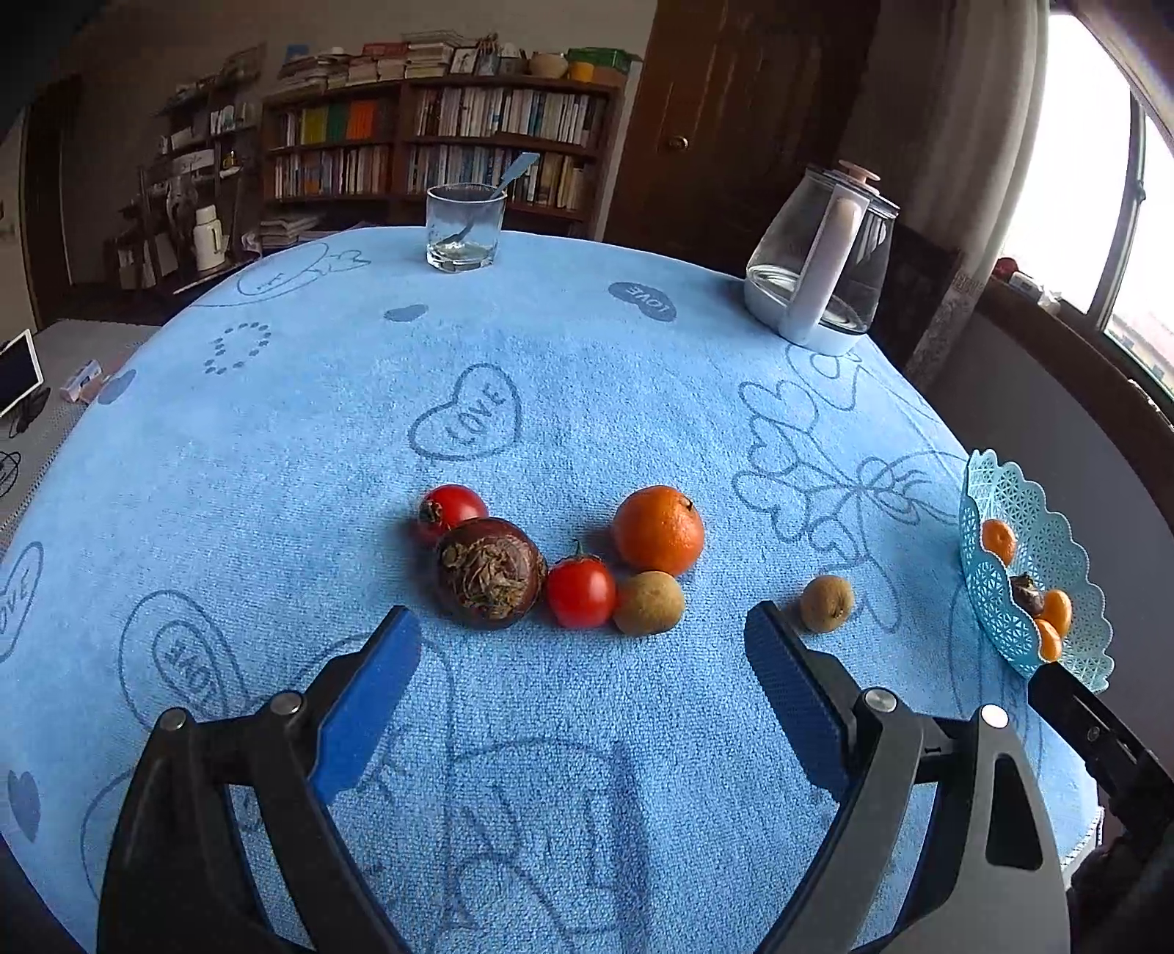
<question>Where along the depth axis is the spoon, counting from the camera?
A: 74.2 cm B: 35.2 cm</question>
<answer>B</answer>
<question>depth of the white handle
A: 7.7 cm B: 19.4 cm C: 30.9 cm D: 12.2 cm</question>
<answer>C</answer>
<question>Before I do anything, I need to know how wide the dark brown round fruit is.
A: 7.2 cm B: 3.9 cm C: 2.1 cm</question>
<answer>B</answer>
